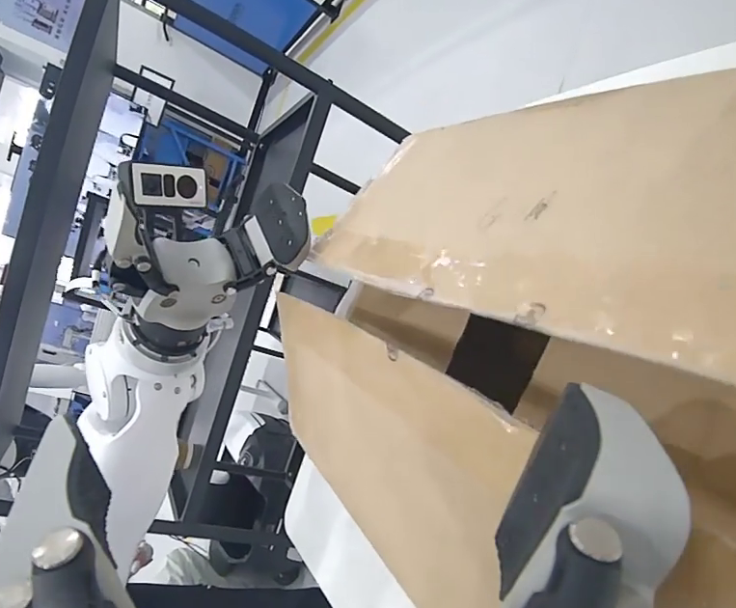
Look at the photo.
Estimate depth: pixel x=708, y=66. 36.0 cm
Pixel x=206, y=392 vs pixel x=144, y=261, which is nearer the lens? pixel x=144, y=261
If you measured straight from pixel x=261, y=606 to pixel x=484, y=408 with a ruler, what would you get? 106.7 cm
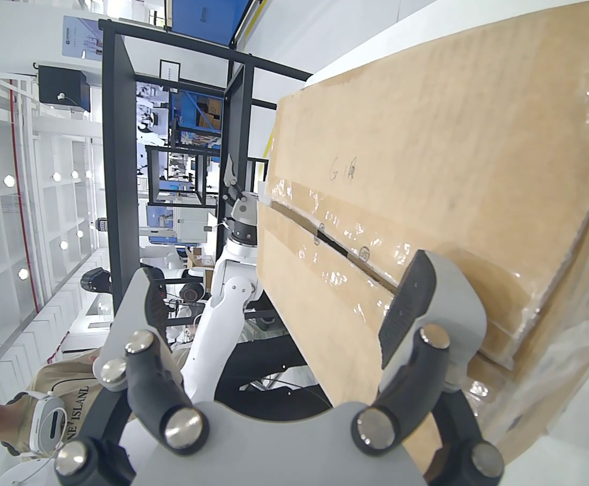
Estimate depth: pixel x=91, y=171. 478.2 cm
Pixel x=498, y=321 vs pixel x=368, y=179, which is nearer the lens? pixel x=498, y=321
If you measured straight from pixel x=498, y=321 to pixel x=368, y=179 with a ruler, what would you get? 9.5 cm
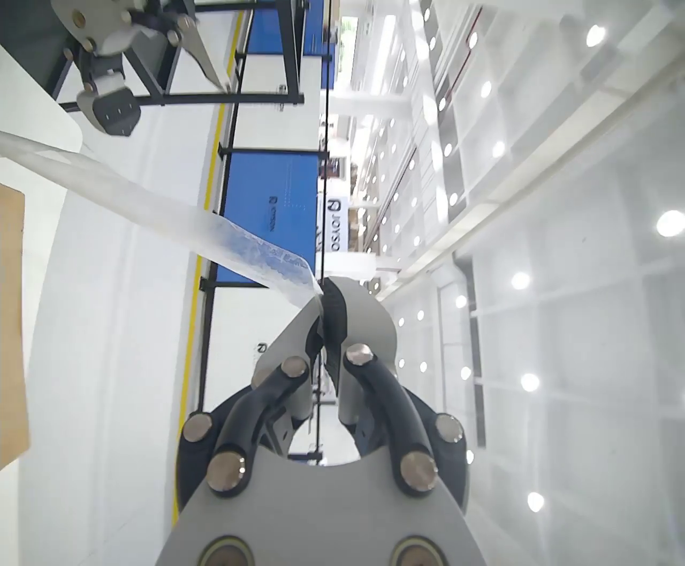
Estimate depth: pixel x=193, y=406. 206.2 cm
Pixel x=61, y=120 vs pixel x=80, y=43, which is nearer the lens? pixel x=80, y=43
If you measured straight from pixel x=61, y=120 to pixel x=269, y=139 with a ruler, what would you get? 236.6 cm
